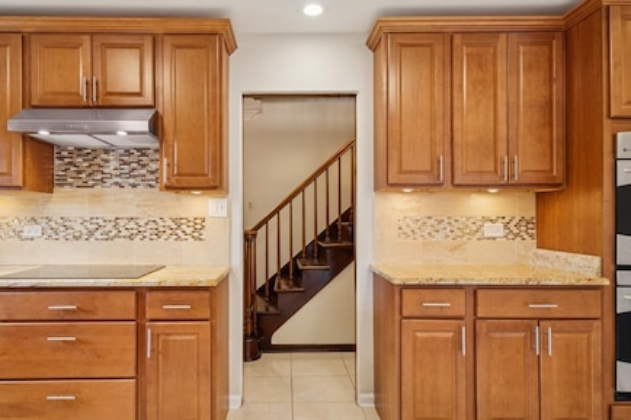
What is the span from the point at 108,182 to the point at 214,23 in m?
1.21

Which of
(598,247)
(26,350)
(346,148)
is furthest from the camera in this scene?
(346,148)

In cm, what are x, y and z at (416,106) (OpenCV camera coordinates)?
(58, -61, 291)

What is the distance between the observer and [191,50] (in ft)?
8.95

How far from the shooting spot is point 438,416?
2.54 meters

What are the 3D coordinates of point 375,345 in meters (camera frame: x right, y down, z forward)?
(0.39, 0.90, 3.13)

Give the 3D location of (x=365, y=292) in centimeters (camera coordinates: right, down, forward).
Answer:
(33, 56, 320)

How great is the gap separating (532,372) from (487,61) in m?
1.77

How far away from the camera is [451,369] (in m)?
2.56

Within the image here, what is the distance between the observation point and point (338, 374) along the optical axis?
3876 millimetres

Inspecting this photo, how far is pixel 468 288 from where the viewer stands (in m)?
2.59

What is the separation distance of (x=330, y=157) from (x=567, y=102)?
2.72m

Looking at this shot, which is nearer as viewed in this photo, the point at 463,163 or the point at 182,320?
the point at 182,320

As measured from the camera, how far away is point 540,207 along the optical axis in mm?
3250

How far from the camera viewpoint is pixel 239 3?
2726mm

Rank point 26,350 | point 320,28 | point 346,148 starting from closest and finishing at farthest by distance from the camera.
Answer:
1. point 26,350
2. point 320,28
3. point 346,148

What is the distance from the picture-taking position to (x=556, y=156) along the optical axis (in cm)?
293

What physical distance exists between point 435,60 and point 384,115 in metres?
0.43

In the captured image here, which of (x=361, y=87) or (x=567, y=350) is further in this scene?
(x=361, y=87)

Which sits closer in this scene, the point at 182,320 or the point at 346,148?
the point at 182,320

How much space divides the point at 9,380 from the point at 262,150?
3.92 metres

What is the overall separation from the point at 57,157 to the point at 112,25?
935 millimetres

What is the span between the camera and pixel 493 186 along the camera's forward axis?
2.92m
